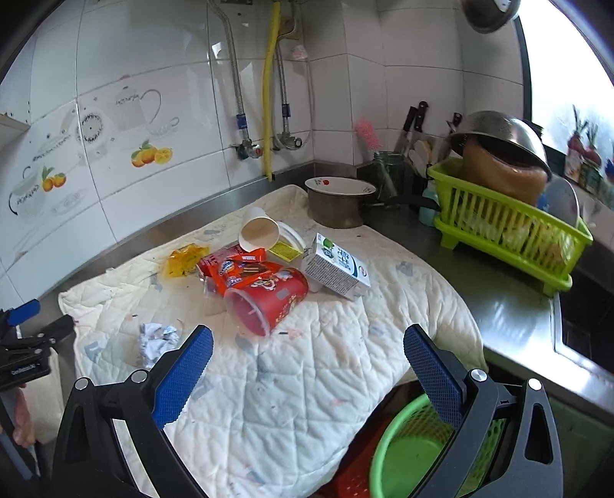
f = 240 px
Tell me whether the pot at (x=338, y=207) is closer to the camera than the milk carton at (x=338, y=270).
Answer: no
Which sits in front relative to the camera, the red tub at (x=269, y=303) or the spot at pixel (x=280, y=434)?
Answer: the spot at pixel (x=280, y=434)
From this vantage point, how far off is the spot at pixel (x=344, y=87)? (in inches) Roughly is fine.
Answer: approximately 21 inches
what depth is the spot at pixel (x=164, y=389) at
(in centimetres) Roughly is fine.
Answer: approximately 7 centimetres
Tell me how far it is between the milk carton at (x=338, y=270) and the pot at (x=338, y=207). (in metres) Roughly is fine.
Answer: approximately 0.24 metres
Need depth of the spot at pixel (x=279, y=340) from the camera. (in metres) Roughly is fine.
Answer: approximately 0.33 metres
